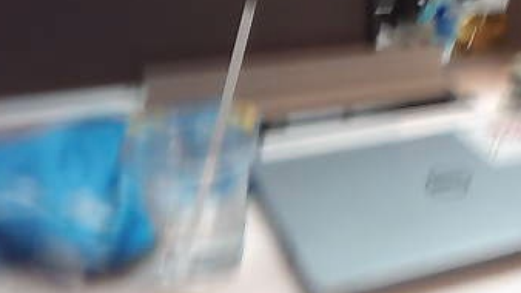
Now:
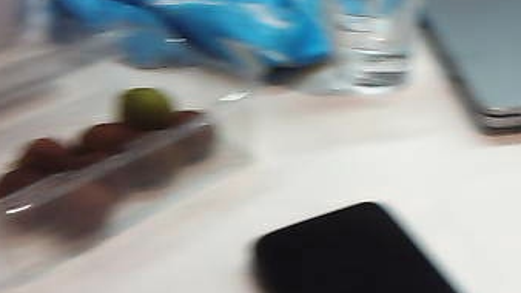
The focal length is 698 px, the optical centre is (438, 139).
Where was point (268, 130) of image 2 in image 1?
out of view
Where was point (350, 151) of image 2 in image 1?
out of view
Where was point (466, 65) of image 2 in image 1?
[296, 245]
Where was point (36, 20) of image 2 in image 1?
out of view
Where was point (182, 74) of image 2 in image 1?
out of view
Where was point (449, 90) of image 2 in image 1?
[282, 269]
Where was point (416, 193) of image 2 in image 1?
out of view
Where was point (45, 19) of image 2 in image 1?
out of view
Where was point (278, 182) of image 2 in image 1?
out of view
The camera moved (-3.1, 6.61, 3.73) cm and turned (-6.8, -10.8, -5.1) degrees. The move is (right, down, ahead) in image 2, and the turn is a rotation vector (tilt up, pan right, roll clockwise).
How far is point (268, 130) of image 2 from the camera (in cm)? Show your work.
Same point in image 1: out of view, so can't triangulate
Estimated depth ≈ 47.8 cm
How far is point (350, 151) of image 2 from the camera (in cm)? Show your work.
Same point in image 1: out of view, so can't triangulate
Estimated depth ≈ 46.0 cm
